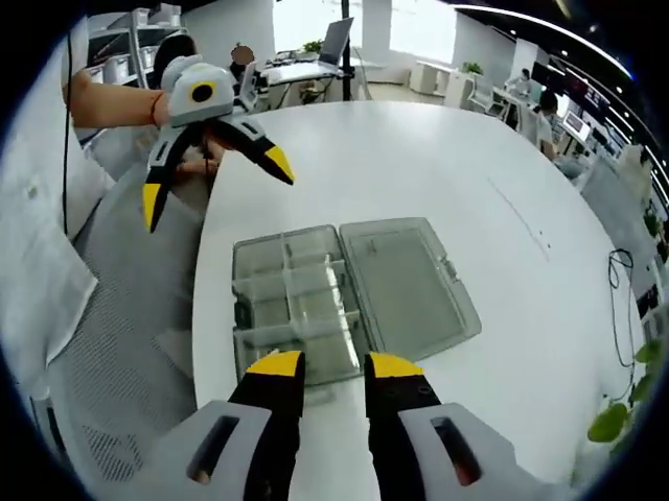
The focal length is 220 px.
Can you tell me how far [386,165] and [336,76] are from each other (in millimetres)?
515

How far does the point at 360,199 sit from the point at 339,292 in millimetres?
158

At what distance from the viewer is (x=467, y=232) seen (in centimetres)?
29.2

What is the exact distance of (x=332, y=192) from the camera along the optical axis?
340mm

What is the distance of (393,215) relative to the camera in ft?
1.015

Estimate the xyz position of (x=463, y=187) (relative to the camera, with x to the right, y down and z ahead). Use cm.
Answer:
(24.4, -13.0, 35.6)

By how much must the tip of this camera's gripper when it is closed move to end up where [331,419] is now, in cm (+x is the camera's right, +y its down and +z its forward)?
(-0.7, 9.1, 4.0)

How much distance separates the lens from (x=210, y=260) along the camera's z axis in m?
0.270

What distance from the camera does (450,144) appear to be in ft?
1.522

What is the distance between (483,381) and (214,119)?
0.414 metres

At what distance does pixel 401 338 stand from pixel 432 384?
0.216 ft

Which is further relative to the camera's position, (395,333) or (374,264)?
(374,264)

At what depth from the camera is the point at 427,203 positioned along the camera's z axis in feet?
1.072

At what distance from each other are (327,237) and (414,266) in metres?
0.101

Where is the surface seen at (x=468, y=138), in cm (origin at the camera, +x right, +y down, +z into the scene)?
(40.0, -35.2, 50.7)

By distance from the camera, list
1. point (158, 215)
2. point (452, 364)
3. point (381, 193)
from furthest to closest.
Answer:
point (381, 193) > point (452, 364) > point (158, 215)

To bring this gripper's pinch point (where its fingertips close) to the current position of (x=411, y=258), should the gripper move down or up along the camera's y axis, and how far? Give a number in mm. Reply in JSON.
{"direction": "up", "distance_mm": 59}

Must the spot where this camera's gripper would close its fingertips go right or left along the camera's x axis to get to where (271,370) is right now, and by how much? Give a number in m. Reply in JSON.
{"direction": "left", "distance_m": 0.032}

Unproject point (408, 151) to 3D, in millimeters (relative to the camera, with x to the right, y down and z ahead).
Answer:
(157, -224, 423)

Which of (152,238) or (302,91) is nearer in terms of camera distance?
(152,238)

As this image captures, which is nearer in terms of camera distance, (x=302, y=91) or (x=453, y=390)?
(x=453, y=390)

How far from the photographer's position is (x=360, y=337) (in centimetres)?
19.1

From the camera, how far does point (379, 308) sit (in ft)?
0.670

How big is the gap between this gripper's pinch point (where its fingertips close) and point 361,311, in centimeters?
6.6

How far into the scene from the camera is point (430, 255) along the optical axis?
0.788 feet

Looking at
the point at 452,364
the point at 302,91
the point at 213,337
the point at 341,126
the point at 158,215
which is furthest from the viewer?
the point at 302,91

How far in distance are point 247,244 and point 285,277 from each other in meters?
0.062
